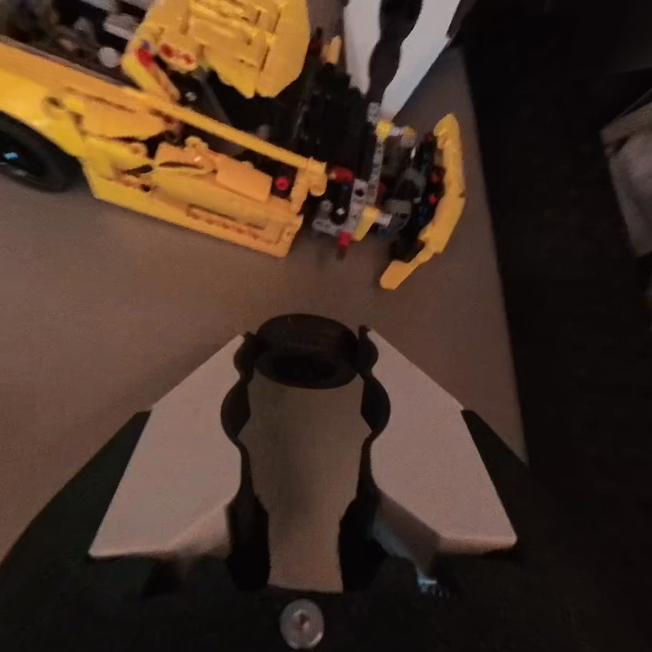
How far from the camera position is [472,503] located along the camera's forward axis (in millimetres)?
68

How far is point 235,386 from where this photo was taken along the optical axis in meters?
0.099

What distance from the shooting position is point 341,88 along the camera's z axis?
0.213 meters

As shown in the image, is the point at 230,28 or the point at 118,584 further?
the point at 230,28

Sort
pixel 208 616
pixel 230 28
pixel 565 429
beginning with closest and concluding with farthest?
1. pixel 208 616
2. pixel 230 28
3. pixel 565 429

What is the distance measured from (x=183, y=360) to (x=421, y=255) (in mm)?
142

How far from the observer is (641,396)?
8.69 inches

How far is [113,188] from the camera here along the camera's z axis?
0.600 ft

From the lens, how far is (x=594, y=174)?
0.285 meters

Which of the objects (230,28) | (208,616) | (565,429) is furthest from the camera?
(565,429)

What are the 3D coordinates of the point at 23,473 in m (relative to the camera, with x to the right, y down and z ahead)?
(-0.129, 0.064, 0.144)

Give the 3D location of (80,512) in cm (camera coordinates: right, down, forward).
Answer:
(-4.6, 3.5, 6.2)

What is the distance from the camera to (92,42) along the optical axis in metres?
0.191

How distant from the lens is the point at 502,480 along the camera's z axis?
0.073m

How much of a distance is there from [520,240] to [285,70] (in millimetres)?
171

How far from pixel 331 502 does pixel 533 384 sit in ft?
0.448

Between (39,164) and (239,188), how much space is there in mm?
95

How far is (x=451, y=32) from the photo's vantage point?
235mm

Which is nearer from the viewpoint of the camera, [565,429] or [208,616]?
[208,616]

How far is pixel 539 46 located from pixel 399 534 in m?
0.392

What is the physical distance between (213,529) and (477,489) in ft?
0.169

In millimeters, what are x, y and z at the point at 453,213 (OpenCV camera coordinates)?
(71, -61, 220)
